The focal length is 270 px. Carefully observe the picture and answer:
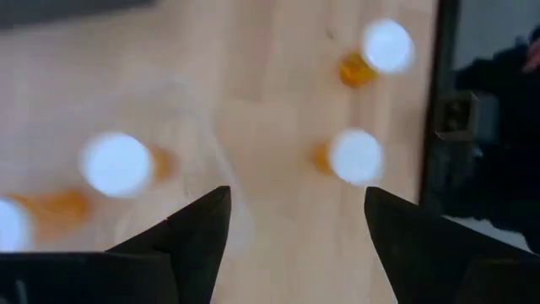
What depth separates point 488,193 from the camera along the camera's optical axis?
1.024 ft

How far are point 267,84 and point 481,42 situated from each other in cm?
27.2

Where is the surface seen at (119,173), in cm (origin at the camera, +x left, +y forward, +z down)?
(11.3, 20.1, 1.4)

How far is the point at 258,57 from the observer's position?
291 mm

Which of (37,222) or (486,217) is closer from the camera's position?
(37,222)

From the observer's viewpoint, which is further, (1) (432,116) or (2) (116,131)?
(1) (432,116)

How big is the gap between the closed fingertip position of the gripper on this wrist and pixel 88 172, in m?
0.169

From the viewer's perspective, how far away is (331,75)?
0.303m

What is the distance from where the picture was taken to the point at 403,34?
0.784 feet

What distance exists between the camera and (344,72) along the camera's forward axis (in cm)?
30.1

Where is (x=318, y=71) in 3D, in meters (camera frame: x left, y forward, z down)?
(-0.051, 0.301, -0.092)

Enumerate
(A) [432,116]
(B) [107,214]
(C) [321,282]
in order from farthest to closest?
(A) [432,116], (C) [321,282], (B) [107,214]

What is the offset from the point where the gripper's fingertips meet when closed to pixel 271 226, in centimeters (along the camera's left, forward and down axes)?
(1.1, 17.6, 5.6)

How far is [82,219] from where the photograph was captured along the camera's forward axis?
25.6 cm

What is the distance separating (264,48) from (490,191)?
0.999ft

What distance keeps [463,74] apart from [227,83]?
10.98 inches

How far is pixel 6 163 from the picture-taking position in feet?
0.824

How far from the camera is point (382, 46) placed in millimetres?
239

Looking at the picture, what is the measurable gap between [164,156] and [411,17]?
323 millimetres

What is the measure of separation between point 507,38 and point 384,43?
222 millimetres

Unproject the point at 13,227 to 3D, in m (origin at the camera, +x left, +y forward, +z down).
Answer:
(0.173, 0.181, 0.049)

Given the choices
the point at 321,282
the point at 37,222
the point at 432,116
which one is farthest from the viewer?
the point at 432,116

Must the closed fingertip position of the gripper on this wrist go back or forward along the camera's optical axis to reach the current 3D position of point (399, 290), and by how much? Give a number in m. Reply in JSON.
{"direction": "back", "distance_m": 0.028}

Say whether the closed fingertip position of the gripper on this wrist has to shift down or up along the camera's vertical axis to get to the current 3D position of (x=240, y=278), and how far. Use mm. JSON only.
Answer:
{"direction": "down", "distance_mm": 107}

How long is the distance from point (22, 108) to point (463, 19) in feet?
1.610

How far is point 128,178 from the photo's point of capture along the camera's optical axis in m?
0.201

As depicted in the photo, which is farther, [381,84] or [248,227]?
[381,84]
